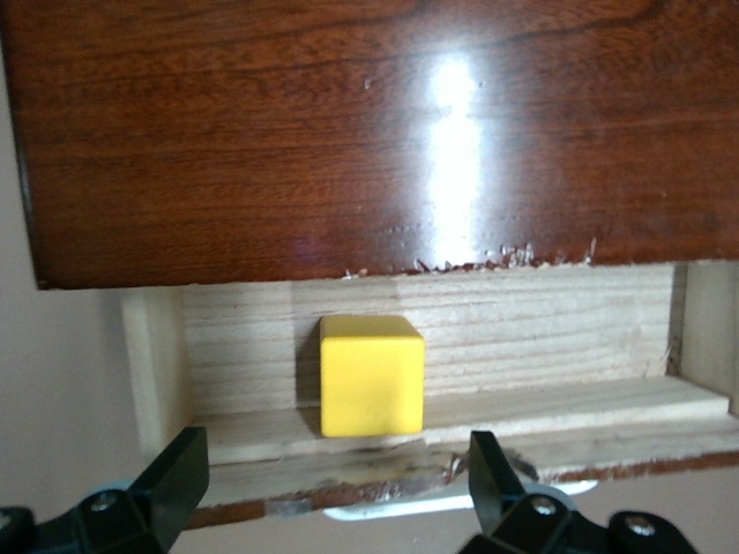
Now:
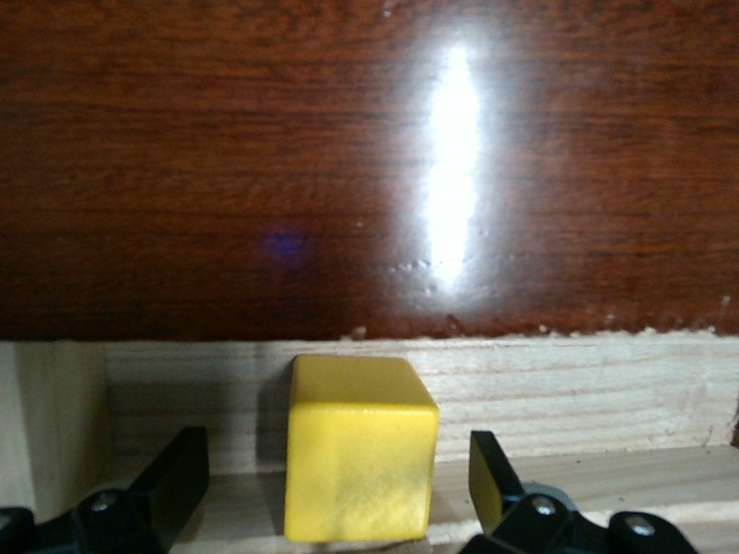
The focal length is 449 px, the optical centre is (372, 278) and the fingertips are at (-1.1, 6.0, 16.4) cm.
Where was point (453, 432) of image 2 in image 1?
[443, 371]
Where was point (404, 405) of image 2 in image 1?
[400, 336]
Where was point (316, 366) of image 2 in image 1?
[337, 321]
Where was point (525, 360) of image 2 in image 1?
[495, 314]
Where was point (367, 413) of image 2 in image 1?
[374, 342]
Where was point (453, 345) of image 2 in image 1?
[437, 303]
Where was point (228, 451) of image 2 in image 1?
[275, 392]
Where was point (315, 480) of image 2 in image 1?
[341, 391]
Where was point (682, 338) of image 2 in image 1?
[617, 290]
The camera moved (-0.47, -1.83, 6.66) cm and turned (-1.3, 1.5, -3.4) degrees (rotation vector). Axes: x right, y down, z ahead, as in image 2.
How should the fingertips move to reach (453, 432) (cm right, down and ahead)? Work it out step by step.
In image 1: (443, 371)
Lens distortion: small
Corrected for the turn = (443, 371) rotated by (1.3, -1.5, 3.4) degrees = (425, 364)
Disparity in y = 364 - 432 = -68 px
Pixels from centre = 364 - 278 = 86 px
Depth = (focal length · move down - pixels from centre · move ahead) / disparity = (449 · (-1.83) - 86 · 6.66) / (-68) = (-821.67 - 572.76) / (-68) = -1394.43 / (-68) = 20.5 cm
Right of the camera = (x - centre x) · depth / focal length = (453 - 372) · 20.5 / 449 = 3.7 cm
Down from the camera = (y - centre y) · depth / focal length = (432 - 278) · 20.5 / 449 = 7.0 cm
From the fingertips = (right, down, depth) - fingertips = (3.7, 7.0, 20.5) - (-1.1, 6.0, 16.4) = (4.8, 1.0, 4.1) cm
Between the fingers? no
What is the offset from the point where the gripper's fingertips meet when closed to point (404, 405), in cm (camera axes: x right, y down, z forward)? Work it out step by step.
In image 1: (400, 336)
Lens distortion: small
Corrected for the turn = (400, 336) rotated by (1.3, -1.5, 3.4) degrees = (385, 327)
Disparity in y = 327 - 405 = -78 px
Pixels from centre = 327 - 278 = 49 px
Depth = (focal length · move down - pixels from centre · move ahead) / disparity = (449 · (-1.83) - 49 · 6.66) / (-78) = (-821.67 - 326.34) / (-78) = -1148.01 / (-78) = 14.7 cm
Right of the camera = (x - centre x) · depth / focal length = (404 - 372) · 14.7 / 449 = 1.0 cm
Down from the camera = (y - centre y) · depth / focal length = (405 - 278) · 14.7 / 449 = 4.2 cm
From the fingertips = (right, down, depth) - fingertips = (1.0, 4.2, 14.7) - (-1.1, 6.0, 16.4) = (2.1, -1.8, -1.7) cm
Between the fingers? no
